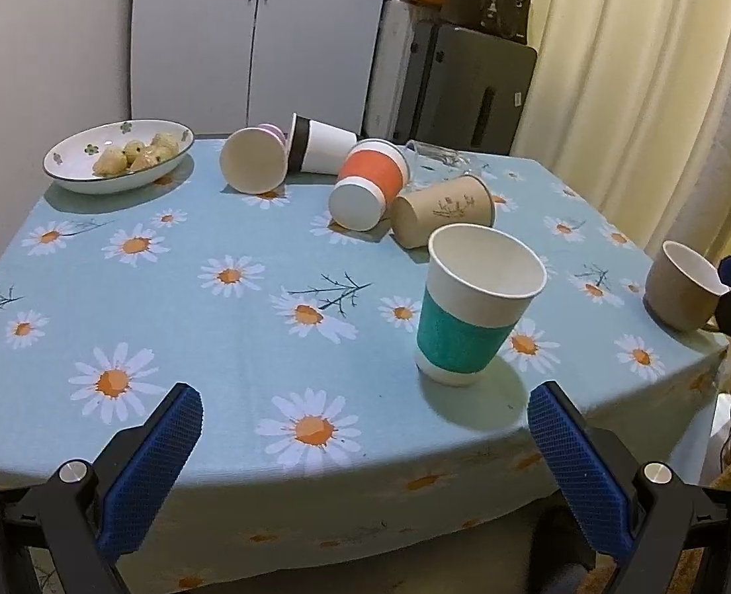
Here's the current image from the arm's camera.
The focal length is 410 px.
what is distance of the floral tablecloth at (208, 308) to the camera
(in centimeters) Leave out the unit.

29.2

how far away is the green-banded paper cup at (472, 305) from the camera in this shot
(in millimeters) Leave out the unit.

220

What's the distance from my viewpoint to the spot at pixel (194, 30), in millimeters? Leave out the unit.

1221

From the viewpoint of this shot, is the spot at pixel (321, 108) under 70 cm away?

No.

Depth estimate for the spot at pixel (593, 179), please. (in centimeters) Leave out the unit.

107.4

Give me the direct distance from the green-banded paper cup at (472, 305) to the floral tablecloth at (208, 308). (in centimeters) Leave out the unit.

19.1

